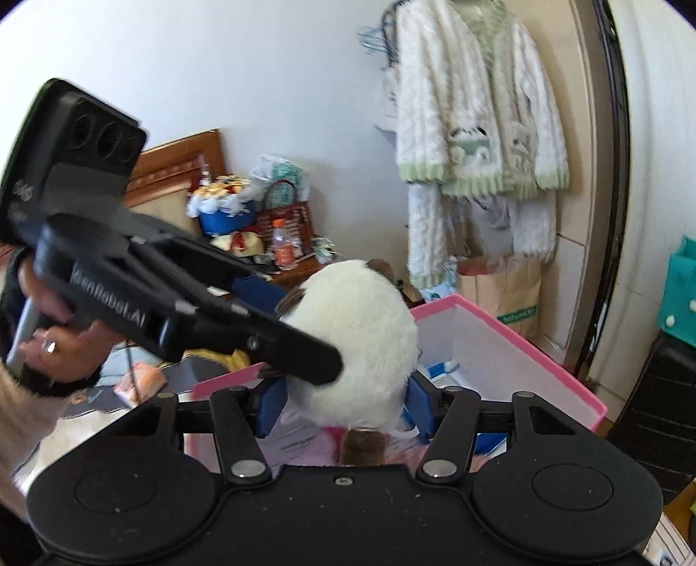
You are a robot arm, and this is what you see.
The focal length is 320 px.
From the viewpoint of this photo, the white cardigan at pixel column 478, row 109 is 27.1 inches away.
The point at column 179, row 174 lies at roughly 42.8 inches from the camera.
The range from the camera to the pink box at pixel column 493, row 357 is 11.5 inches.
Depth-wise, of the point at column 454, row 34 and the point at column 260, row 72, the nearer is the point at column 454, row 34.
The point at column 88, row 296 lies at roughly 3.4 inches from the camera.
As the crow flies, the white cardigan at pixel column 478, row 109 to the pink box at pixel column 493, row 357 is 28.2 inches.
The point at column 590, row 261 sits 35.2 inches from the camera.
